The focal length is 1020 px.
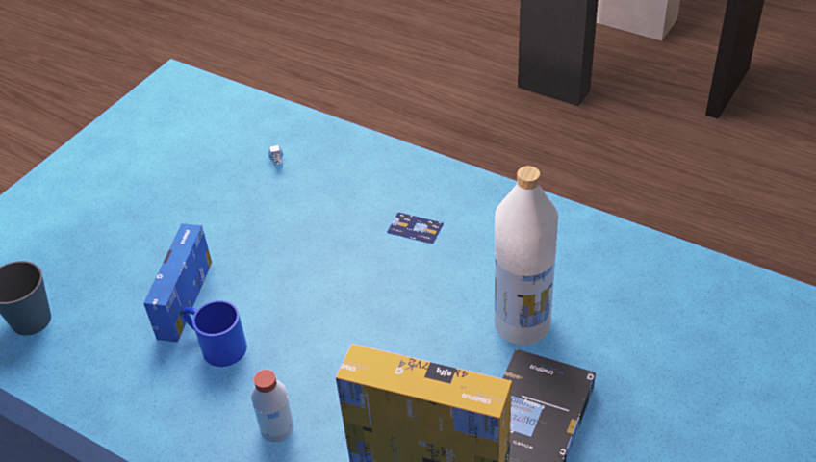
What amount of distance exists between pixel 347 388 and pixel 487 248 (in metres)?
0.578

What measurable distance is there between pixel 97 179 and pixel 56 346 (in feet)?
1.287

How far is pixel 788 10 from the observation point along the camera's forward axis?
3.261 meters

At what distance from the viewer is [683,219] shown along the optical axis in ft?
8.602

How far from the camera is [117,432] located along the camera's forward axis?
1488 mm

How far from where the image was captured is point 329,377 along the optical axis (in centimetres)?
153.8

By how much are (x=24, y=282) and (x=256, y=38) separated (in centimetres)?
181.7

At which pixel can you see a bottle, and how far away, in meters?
(524, 261), 1.432 meters

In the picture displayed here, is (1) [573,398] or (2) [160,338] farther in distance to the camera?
(2) [160,338]

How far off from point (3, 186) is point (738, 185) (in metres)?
2.010

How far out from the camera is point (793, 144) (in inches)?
110.39

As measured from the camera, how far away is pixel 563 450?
4.547 feet

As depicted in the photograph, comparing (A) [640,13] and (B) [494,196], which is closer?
(B) [494,196]

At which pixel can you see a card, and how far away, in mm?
(415, 228), 1752 mm

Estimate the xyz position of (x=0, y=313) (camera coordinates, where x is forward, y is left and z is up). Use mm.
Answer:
(1587, 633, -128)

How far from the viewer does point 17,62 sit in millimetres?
3282

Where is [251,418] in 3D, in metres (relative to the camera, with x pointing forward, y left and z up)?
(1.493, 0.228, -0.273)

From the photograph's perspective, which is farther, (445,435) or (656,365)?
(656,365)

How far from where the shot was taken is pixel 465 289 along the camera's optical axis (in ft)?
5.410
